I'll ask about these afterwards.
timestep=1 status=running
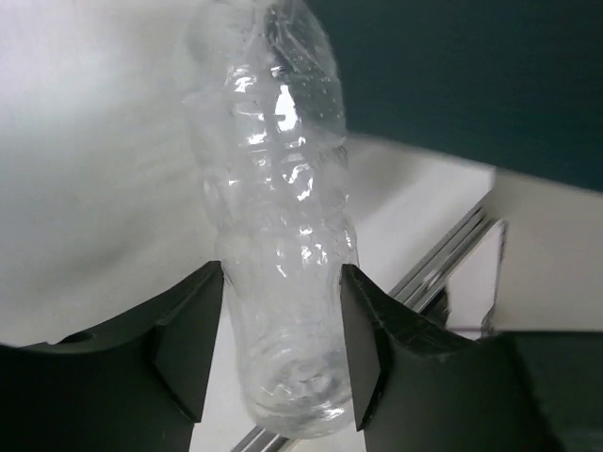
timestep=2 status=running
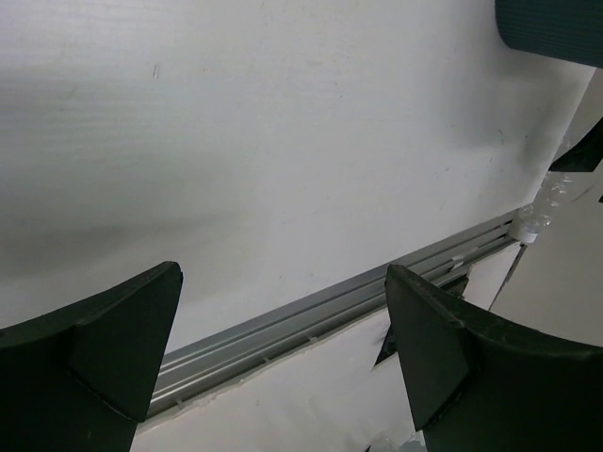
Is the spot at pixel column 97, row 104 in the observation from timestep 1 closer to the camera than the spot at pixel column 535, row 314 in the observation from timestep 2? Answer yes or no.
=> yes
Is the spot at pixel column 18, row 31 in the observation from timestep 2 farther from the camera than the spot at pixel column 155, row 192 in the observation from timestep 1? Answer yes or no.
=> no
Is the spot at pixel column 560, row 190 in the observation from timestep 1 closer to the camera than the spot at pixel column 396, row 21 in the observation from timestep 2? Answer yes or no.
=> no
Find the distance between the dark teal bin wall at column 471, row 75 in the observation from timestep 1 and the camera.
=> roughly 16.9 centimeters
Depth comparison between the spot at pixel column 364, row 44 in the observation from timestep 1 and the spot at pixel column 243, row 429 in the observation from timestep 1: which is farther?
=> the spot at pixel column 243, row 429 in the observation from timestep 1
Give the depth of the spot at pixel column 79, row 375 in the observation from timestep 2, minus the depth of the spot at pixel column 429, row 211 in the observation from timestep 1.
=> -41.4 centimeters
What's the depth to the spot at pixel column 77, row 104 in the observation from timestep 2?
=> roughly 16.9 centimeters
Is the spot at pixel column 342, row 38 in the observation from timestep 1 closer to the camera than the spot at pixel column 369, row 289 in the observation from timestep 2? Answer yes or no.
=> yes
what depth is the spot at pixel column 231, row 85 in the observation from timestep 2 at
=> roughly 21.0 centimeters
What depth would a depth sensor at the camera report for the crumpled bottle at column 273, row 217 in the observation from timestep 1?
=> roughly 20.1 centimeters
